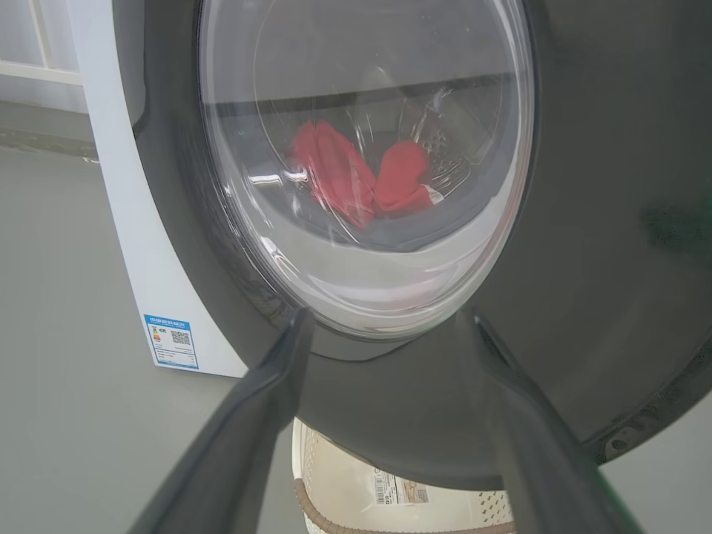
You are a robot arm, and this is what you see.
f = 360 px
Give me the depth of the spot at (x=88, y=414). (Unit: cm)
Maybe 57.7 cm.
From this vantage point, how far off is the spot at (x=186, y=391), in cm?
Roughly 63.3 cm.
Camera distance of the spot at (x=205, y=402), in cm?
About 61.8 cm from the camera.
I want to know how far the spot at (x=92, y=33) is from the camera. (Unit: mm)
It's about 362 mm away.
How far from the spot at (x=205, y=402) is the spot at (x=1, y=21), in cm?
I get 137.6 cm.
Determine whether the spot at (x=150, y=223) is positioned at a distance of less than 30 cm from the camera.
no
